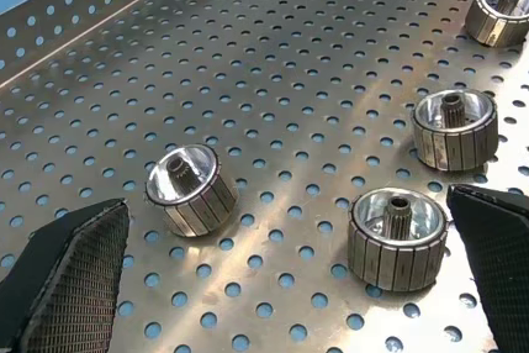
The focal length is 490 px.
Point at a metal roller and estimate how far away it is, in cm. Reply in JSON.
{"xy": [396, 225], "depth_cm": 18.1}
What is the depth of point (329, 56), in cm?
30.0
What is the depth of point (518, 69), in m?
0.28
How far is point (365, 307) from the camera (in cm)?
18.7
